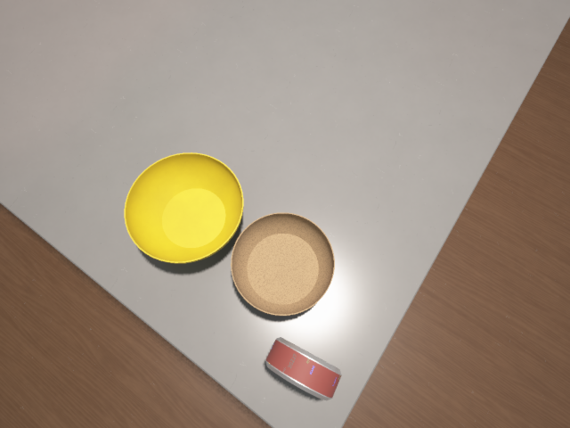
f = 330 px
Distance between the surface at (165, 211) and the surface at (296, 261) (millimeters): 206
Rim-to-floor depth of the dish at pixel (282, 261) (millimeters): 43
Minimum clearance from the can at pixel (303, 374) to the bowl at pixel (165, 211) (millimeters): 129
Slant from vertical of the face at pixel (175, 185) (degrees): 45
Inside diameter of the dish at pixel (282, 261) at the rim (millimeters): 130
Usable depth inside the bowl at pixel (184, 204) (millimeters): 51
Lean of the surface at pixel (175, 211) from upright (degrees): 90
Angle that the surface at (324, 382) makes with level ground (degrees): 35
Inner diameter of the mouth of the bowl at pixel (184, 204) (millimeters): 154
